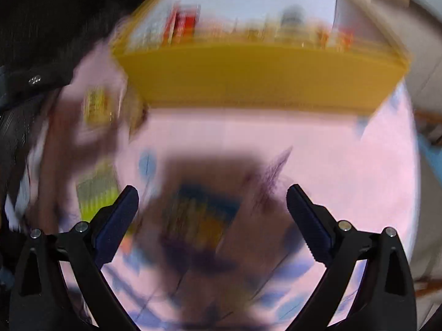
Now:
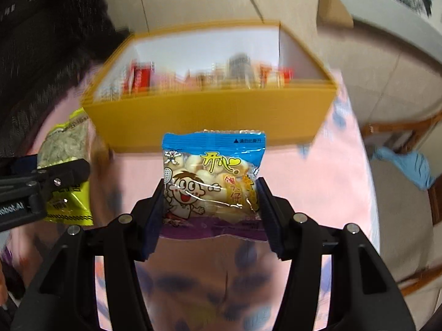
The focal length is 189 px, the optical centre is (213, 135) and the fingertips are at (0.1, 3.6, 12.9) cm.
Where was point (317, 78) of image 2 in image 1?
[381, 47]
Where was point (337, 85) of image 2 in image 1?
[408, 60]
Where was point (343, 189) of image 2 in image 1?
[392, 177]
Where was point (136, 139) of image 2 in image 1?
[175, 94]
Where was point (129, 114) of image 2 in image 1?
[168, 65]
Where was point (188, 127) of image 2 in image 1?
[235, 85]
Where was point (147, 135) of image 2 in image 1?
[188, 90]
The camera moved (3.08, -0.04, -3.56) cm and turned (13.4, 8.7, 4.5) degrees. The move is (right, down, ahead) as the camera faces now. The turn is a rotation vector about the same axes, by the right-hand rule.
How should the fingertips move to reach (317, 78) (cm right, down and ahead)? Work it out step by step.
Same point in image 1: (381, 47)
Lens distortion: too large to triangulate
Estimated depth ≈ 22.2 cm
Right of the camera ≈ 14.2 cm
Down from the camera ≈ -7.7 cm
From the fingertips = (right, down, depth) - fingertips = (14.2, -7.7, 22.2) - (0.1, 3.6, 12.9) = (14.1, -11.3, 9.3) cm
Would closing now pinch that exact spot? no
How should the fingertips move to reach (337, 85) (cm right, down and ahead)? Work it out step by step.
Same point in image 1: (408, 60)
Lens distortion: too large to triangulate
Estimated depth ≈ 18.1 cm
Right of the camera ≈ 14.5 cm
Down from the camera ≈ -5.8 cm
From the fingertips = (right, down, depth) - fingertips = (14.5, -5.8, 18.1) - (0.1, 3.6, 12.9) = (14.4, -9.4, 5.2) cm
Would closing now pinch that exact spot? no
